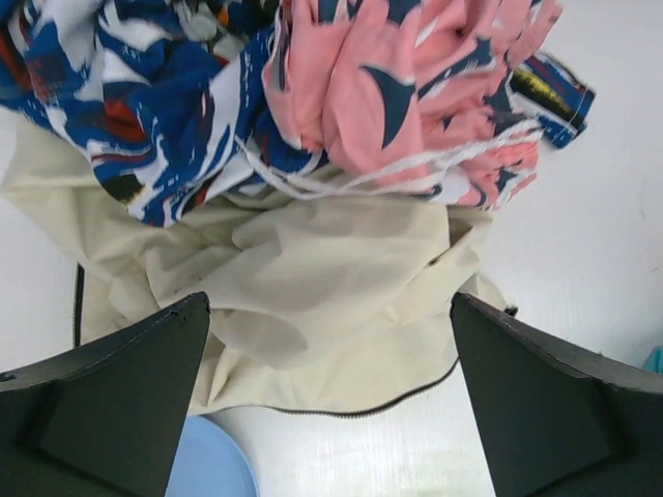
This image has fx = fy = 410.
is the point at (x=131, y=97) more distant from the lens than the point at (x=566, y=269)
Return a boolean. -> false
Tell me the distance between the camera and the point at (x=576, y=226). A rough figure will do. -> The camera is 19 in from the point at (x=576, y=226).
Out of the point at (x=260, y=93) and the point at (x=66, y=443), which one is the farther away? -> the point at (x=260, y=93)
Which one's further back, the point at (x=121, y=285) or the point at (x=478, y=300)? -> The point at (x=121, y=285), by depth.
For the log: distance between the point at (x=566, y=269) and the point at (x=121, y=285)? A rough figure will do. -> It comes to 19 in.
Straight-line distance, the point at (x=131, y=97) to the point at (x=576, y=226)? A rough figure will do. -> 19 in or so.
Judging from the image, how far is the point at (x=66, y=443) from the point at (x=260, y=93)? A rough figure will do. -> The distance is about 10 in.
